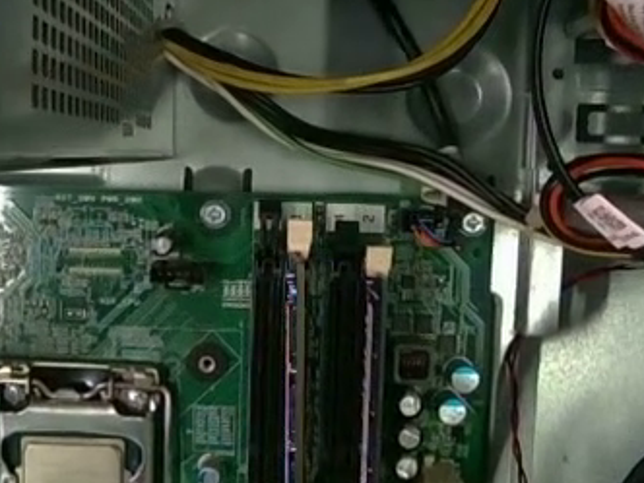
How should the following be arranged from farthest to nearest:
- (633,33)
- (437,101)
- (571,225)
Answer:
(437,101)
(571,225)
(633,33)

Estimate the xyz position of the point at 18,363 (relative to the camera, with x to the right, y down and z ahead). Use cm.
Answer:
(-8.7, 3.5, 21.5)

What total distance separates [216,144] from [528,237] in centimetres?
9.4

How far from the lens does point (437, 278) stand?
0.22 meters

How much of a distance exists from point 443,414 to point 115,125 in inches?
4.98

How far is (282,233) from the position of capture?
21.3 centimetres

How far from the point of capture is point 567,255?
23.6 centimetres

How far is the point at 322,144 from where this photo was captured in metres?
0.21

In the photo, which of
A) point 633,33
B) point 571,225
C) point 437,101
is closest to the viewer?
point 633,33

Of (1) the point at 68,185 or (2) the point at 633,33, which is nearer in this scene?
(2) the point at 633,33

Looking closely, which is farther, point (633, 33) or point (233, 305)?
point (233, 305)

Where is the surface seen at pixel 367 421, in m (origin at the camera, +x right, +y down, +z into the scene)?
(0.012, 0.048, 0.210)

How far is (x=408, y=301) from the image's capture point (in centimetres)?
22.3

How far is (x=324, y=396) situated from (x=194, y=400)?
0.04 metres

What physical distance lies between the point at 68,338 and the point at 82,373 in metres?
0.01

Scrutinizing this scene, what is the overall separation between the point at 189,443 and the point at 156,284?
0.156 ft

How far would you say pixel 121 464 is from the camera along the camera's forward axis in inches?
8.54

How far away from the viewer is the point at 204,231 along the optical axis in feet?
0.71

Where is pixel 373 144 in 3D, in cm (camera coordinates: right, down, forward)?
(1.4, -2.7, 21.7)

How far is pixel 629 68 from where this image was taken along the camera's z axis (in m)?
0.22

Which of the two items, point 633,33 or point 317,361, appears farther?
point 317,361

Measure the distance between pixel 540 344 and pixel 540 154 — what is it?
2.28 inches

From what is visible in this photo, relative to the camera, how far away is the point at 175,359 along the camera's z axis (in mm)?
220
